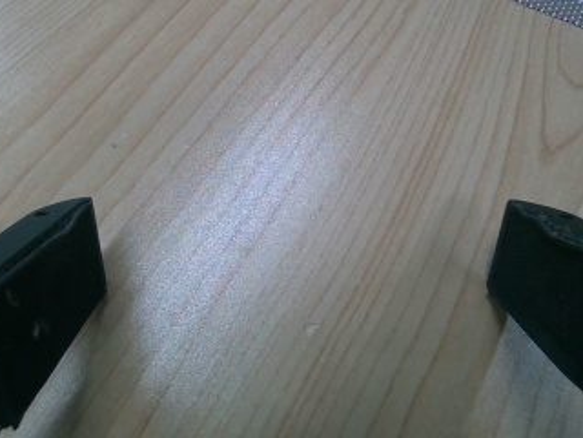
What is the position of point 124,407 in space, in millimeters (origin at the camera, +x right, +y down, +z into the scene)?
(-36, 41, 84)

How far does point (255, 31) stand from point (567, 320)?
11.4 centimetres

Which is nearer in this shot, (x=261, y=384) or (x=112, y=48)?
(x=261, y=384)

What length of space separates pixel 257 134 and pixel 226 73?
2.4 cm

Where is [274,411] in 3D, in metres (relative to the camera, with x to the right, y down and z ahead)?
(-0.004, 0.042, 0.086)

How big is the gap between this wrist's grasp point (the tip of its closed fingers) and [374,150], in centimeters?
2.9

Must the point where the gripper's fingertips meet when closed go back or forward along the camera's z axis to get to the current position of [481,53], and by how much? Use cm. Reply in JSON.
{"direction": "forward", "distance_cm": 1.8}

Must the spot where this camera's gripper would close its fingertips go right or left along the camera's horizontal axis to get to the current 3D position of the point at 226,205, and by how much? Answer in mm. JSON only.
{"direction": "left", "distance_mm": 21}

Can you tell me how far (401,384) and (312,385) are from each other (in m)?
0.020

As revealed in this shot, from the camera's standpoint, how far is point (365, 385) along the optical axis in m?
0.090

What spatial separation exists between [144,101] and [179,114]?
1.2 centimetres

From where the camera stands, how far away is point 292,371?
90 mm

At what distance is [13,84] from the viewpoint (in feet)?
0.375

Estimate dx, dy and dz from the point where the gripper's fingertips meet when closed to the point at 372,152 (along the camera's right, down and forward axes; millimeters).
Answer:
(19, -21, 1)

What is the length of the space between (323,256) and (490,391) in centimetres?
4.8

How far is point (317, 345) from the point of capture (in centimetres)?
9.2

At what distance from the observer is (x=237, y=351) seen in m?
0.090

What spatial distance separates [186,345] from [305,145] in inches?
2.43

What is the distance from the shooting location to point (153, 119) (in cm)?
11.3

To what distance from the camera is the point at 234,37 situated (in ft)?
0.415

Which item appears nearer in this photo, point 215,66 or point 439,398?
point 439,398

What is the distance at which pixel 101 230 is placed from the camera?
0.099 meters

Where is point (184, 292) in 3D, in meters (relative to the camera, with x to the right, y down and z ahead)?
(-0.026, 0.018, 0.095)

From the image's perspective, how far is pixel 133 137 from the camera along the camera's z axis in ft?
0.361

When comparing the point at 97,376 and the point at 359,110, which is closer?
the point at 97,376
